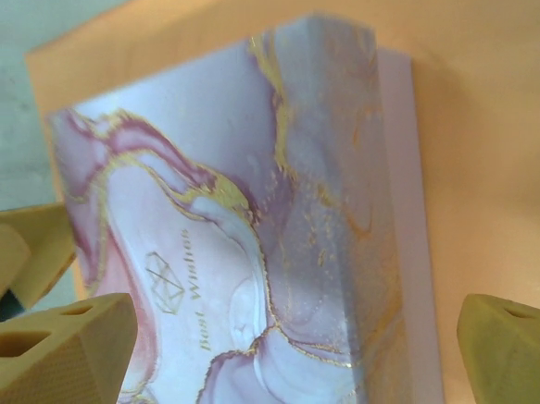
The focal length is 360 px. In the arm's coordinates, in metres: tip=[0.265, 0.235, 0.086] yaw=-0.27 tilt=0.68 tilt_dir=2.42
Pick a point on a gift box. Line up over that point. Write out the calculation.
Gift box: pixel (184, 238)
Spot straight below the gripper: (302, 318)
Error right in the image ≈ -0.047 m
Error up in the image ≈ 0.013 m
Image right, in the arm's axes = (cos(yaw), sin(yaw)) = (cos(-0.27), sin(-0.27)) = (0.964, -0.267)
Image up, in the arm's axes = (-sin(yaw), cos(yaw)) = (0.267, 0.964)
Move = error right · image right + error up · image up = -0.047 · (0.964, -0.267) + 0.013 · (0.267, 0.964) = (-0.042, 0.025) m
New position = tip + move = (0.265, 0.235) + (-0.042, 0.025) = (0.223, 0.260) m
Distance to move = √((-0.042)² + 0.025²) = 0.049 m
Already lined up (within 0.02 m)? 0.049 ≥ 0.02, so no
